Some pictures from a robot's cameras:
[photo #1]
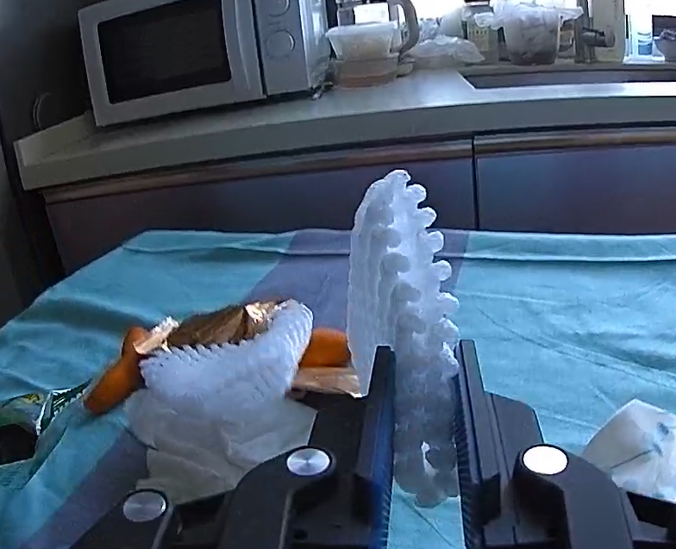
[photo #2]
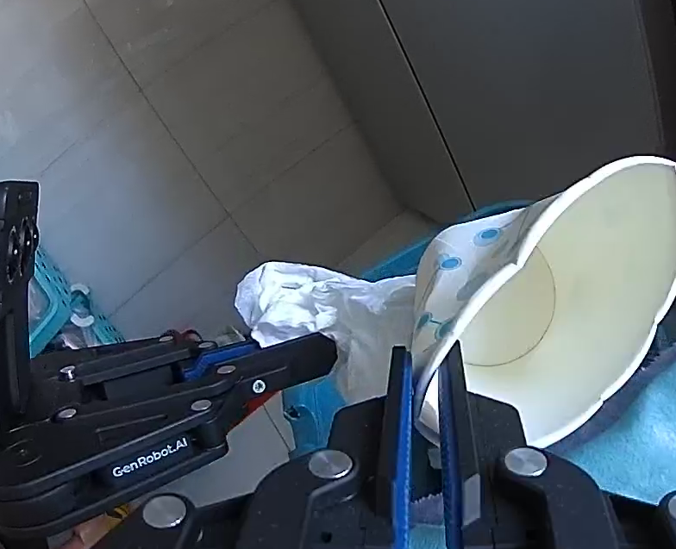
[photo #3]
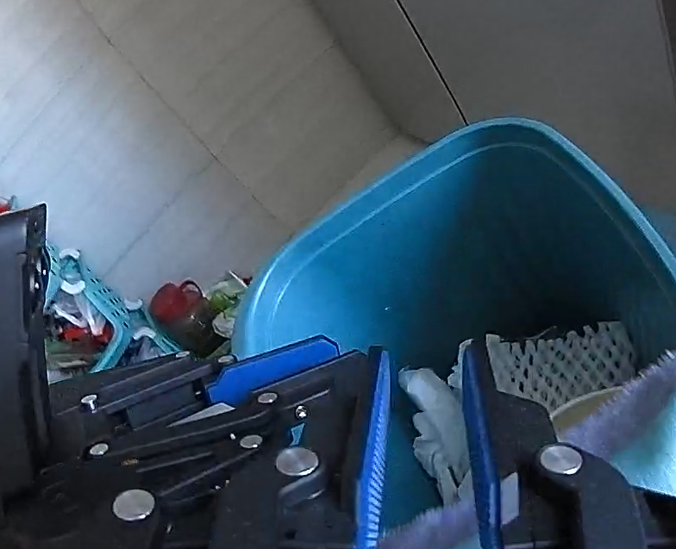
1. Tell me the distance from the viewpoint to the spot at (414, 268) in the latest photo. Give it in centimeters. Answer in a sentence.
The spot at (414, 268) in the latest photo lies at roughly 31.9 cm from the camera.
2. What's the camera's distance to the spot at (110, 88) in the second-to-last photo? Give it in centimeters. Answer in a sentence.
The spot at (110, 88) in the second-to-last photo sits 110.2 cm from the camera.
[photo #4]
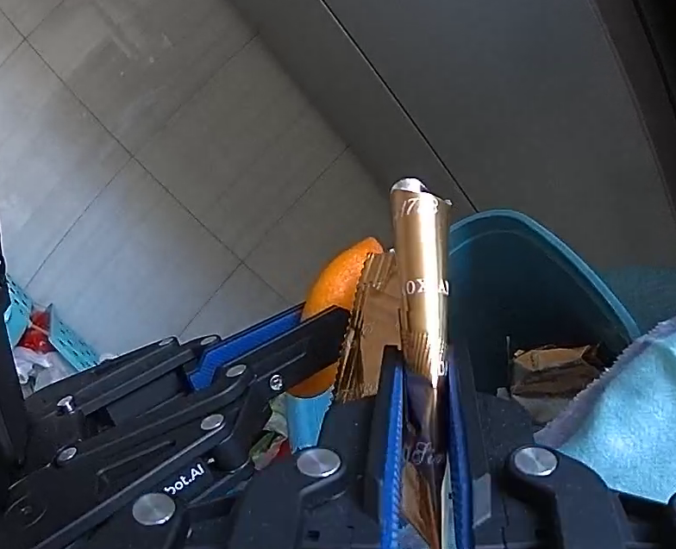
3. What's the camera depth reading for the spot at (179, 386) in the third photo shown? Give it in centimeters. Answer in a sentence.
In camera coordinates, the spot at (179, 386) in the third photo shown has a depth of 20.5 cm.
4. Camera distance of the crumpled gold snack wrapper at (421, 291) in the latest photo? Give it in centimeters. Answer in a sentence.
The z-distance from the camera to the crumpled gold snack wrapper at (421, 291) in the latest photo is 11.4 cm.
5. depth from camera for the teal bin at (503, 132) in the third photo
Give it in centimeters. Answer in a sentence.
The teal bin at (503, 132) in the third photo is at a depth of 25.2 cm.
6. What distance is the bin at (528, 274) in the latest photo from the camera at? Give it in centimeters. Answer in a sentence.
In camera coordinates, the bin at (528, 274) in the latest photo has a depth of 32.2 cm.
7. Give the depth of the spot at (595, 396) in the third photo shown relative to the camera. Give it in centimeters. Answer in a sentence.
From where the picture was taken, the spot at (595, 396) in the third photo shown is about 21.6 cm away.
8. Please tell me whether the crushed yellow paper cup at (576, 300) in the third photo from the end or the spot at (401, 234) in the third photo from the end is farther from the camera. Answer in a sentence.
Of the crushed yellow paper cup at (576, 300) in the third photo from the end and the spot at (401, 234) in the third photo from the end, the more distant from the viewpoint is the spot at (401, 234) in the third photo from the end.
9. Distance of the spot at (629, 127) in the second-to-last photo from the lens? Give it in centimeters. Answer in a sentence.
The depth at the spot at (629, 127) in the second-to-last photo is 59.9 cm.
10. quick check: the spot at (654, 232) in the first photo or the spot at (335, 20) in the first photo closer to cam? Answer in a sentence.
Of the two, the spot at (654, 232) in the first photo and the spot at (335, 20) in the first photo, the one nearest the camera is the spot at (654, 232) in the first photo.
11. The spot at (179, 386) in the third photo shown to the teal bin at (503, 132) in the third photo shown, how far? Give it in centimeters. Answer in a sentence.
Measured point to point, the spot at (179, 386) in the third photo shown and the teal bin at (503, 132) in the third photo shown are 19.4 cm apart.
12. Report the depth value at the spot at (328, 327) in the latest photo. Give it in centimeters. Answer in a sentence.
The spot at (328, 327) in the latest photo is at a depth of 18.9 cm.
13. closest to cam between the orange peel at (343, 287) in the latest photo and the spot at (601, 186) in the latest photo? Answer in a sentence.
Between the orange peel at (343, 287) in the latest photo and the spot at (601, 186) in the latest photo, the lens is nearest to the orange peel at (343, 287) in the latest photo.
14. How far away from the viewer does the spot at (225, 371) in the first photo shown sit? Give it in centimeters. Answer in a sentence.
Along the camera's viewing axis, the spot at (225, 371) in the first photo shown is 25.5 cm out.
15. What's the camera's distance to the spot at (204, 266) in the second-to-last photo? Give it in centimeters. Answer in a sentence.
From the look of it, the spot at (204, 266) in the second-to-last photo is 143.4 cm from the camera.
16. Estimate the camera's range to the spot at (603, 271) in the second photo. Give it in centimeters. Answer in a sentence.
From the look of it, the spot at (603, 271) in the second photo is 15.1 cm from the camera.
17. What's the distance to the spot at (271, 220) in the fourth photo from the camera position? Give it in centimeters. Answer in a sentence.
The camera is separated from the spot at (271, 220) in the fourth photo by 140.0 cm.
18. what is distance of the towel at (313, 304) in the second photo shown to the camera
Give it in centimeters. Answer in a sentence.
The camera is separated from the towel at (313, 304) in the second photo shown by 22.7 cm.
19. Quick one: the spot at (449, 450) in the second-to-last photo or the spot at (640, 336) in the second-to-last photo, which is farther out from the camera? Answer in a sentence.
Checking the spot at (640, 336) in the second-to-last photo against the spot at (449, 450) in the second-to-last photo, the farther from the camera turns out to be the spot at (449, 450) in the second-to-last photo.
